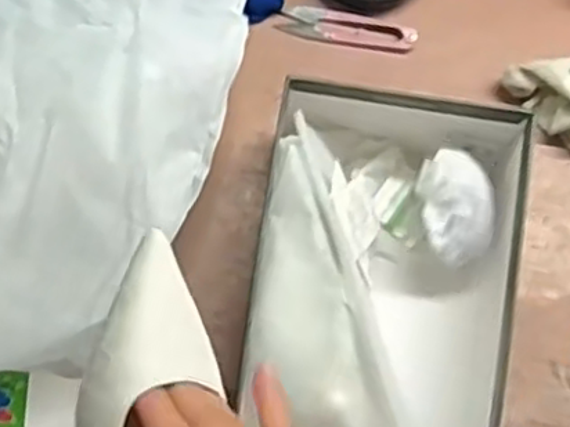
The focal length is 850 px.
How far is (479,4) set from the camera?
2.171 feet

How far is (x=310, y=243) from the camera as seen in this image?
51.5 cm

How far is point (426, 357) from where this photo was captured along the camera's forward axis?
584 millimetres

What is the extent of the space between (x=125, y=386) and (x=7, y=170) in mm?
201

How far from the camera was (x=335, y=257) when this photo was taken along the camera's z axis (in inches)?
20.26

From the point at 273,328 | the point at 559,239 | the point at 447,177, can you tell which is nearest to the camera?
the point at 273,328

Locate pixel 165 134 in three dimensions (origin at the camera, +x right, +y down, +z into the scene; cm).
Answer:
(-7.4, -4.8, 52.2)

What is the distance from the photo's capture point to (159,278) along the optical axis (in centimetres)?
40.5

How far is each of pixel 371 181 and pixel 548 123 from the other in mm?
138

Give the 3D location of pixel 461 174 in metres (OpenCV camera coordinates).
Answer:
(0.111, -0.024, 0.549)

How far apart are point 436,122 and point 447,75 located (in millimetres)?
83

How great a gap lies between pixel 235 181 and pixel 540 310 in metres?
0.230

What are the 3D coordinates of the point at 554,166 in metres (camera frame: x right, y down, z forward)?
(0.193, -0.033, 0.631)

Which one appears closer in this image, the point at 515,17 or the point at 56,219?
the point at 56,219

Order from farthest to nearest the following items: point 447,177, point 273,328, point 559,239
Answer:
1. point 559,239
2. point 447,177
3. point 273,328

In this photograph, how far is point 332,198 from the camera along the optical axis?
523 millimetres

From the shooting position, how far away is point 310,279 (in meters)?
0.510

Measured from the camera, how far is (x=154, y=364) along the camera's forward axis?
0.393 m

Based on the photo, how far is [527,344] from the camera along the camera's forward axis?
0.584 m

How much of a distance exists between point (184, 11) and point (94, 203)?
136 mm

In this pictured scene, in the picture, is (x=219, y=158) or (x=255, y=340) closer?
(x=255, y=340)

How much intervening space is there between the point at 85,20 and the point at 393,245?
0.254m

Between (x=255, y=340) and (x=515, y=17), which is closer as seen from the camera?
(x=255, y=340)
